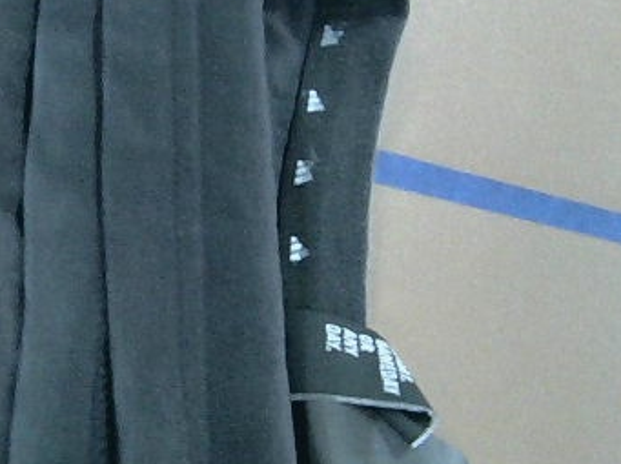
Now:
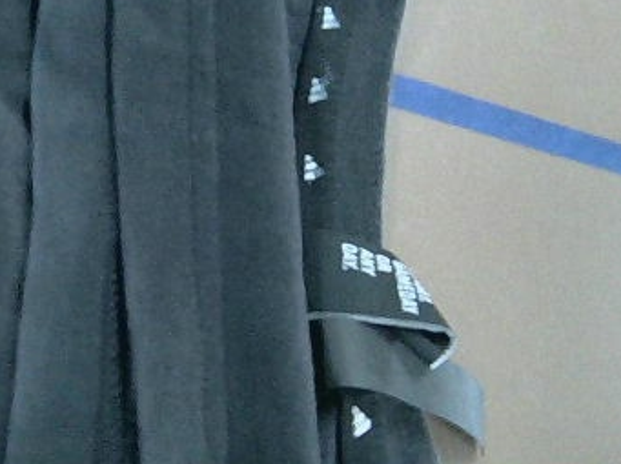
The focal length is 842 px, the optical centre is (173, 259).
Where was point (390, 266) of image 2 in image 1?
[373, 346]
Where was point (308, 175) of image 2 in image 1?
[294, 256]
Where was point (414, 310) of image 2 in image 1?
[395, 390]
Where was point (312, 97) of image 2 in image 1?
[298, 179]
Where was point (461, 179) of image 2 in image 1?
[445, 252]
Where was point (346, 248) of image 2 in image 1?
[330, 328]
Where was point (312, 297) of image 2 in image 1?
[296, 380]
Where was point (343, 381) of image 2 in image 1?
[326, 462]
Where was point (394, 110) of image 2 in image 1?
[379, 187]
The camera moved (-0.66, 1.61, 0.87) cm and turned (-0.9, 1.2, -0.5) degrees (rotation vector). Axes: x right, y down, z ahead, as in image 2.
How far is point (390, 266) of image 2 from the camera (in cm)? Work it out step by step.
In image 1: (373, 346)
Lens distortion: small
Without the rotation = (373, 346) rotated by (0.9, -1.2, 0.5) degrees = (353, 334)
Parallax in y = 334 - 266 = 68 px
Pixels from centre = 334 - 259 = 75 px
Depth = (focal length × move down - pixels from centre × move ahead) / parallax = (842 × 1.61 - 75 × 0.87) / 68 = (1355.62 - 65.25) / 68 = 1290.37 / 68 = 19.0 cm
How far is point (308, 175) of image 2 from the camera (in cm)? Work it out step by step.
In image 1: (294, 256)
Lens distortion: small
Without the rotation = (294, 256) rotated by (0.9, -1.2, 0.5) degrees = (276, 244)
Parallax in y = 244 - 175 = 69 px
Pixels from centre = 244 - 259 = -15 px
Depth = (focal length × move down - pixels from centre × move ahead) / parallax = (842 × 1.61 - (-15) × 0.87) / 69 = (1355.62 - (-13.05)) / 69 = 1368.67 / 69 = 19.8 cm
